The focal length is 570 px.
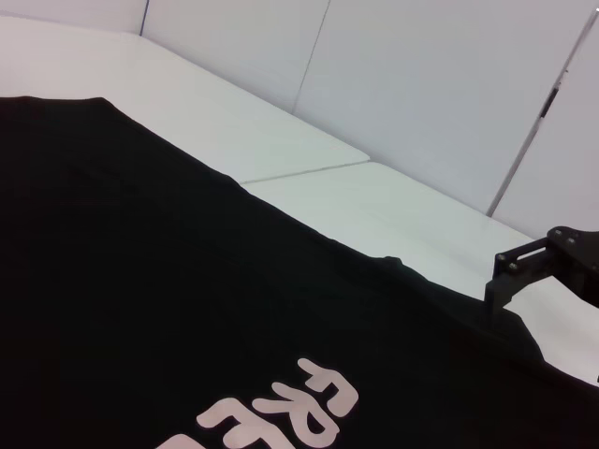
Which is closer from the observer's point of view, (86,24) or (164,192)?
(164,192)

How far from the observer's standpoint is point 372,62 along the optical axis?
91.5 centimetres

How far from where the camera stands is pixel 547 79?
79.1 cm

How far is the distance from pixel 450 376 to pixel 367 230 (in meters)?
0.246

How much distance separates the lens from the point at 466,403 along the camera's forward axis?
39.8cm

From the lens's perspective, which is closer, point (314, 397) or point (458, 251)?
point (314, 397)

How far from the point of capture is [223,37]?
105.4cm

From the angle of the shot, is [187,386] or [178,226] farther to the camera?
[178,226]

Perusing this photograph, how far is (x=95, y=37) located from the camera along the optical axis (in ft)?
3.261

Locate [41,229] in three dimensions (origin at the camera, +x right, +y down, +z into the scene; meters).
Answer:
(-0.179, 0.001, 0.409)

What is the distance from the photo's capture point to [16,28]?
86.5 cm

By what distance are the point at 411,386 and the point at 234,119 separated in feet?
1.828

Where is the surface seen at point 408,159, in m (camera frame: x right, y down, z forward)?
(0.185, -0.111, 0.916)

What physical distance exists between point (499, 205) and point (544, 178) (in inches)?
2.87

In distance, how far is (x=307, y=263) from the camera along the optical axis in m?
0.505

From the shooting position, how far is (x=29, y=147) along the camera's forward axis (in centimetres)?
51.7

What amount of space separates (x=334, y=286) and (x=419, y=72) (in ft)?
1.698

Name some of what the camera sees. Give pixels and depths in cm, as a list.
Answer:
- shirt (140,281): 39.6 cm
